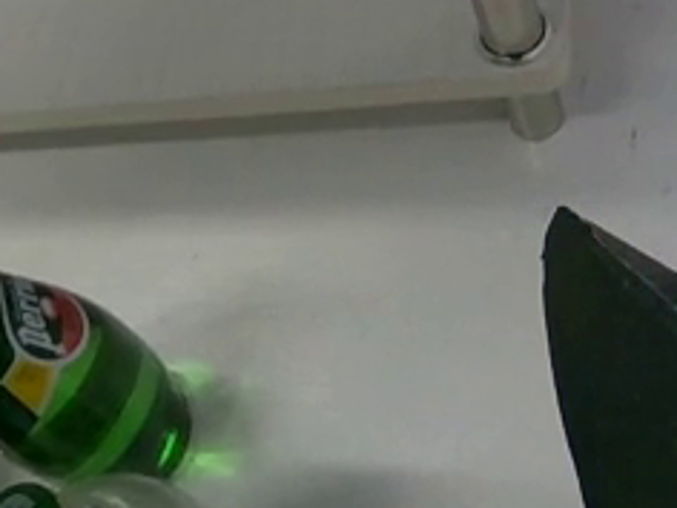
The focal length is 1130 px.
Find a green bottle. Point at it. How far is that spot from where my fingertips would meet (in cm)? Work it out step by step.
Where the fingertips would meet: pixel (218, 244), depth ≈ 14.9 cm
Green bottle: pixel (53, 380), depth ≈ 40.0 cm
Ahead = object depth - fingertip depth = 40.0 - 14.9 = 25.1 cm
Right of the fingertips ≈ -6.8 cm
Down from the fingertips ≈ 8.0 cm
Total distance = sqrt(ahead^2 + right^2 + down^2) = sqrt(25.1^2 + (-6.8)^2 + 8.0^2) = 27.2 cm
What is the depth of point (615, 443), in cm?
11.6
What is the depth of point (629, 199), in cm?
47.4
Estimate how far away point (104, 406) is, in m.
0.422
